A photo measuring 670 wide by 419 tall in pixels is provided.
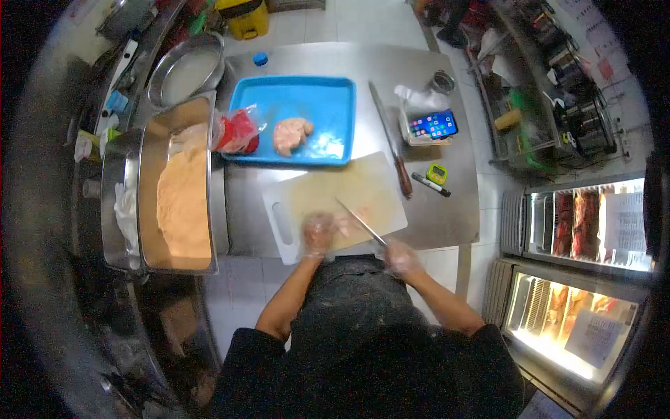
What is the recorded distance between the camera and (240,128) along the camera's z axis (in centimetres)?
48.5

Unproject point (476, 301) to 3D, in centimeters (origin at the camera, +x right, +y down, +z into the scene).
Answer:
(118.4, 77.0, 134.9)

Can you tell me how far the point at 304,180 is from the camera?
2.011 feet

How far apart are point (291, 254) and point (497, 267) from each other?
60.97 inches

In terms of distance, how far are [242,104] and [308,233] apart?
0.456 m

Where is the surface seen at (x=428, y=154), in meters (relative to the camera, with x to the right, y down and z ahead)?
(0.324, -0.176, 0.659)

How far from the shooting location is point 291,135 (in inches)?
22.85

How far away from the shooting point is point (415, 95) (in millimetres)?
539

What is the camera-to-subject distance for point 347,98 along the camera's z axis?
609mm

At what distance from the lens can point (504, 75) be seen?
1.124 m

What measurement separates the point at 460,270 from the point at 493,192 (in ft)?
2.286

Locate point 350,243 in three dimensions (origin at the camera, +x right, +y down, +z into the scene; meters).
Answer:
(0.054, 0.105, 0.620)

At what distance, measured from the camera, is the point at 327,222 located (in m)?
0.593

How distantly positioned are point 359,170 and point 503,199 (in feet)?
4.795

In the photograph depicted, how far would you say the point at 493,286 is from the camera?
1.221m

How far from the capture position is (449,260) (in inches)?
52.30
